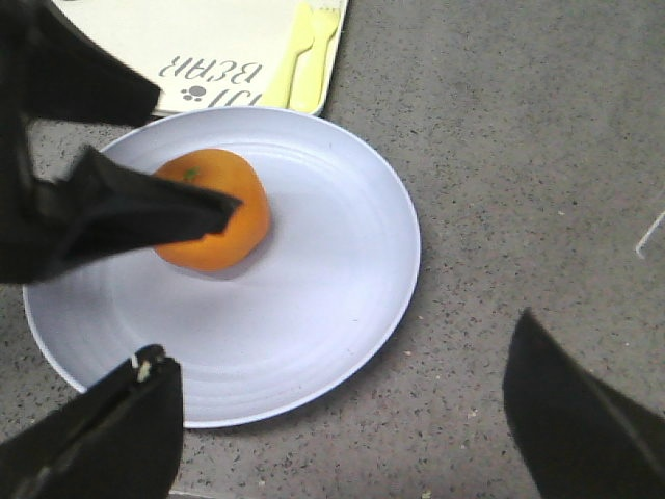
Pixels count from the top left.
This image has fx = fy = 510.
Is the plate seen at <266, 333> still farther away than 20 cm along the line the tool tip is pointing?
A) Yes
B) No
B
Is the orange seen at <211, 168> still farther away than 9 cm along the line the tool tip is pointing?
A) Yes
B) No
A
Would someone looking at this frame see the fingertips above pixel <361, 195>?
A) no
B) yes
A
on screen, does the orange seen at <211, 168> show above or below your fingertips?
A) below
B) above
B
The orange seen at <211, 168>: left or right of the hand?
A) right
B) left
B
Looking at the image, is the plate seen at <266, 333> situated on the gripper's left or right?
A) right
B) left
B
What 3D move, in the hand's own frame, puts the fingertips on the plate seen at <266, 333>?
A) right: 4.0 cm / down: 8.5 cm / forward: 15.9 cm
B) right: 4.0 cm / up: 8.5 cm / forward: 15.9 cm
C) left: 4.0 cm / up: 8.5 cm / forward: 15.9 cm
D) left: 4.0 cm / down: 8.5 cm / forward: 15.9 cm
D
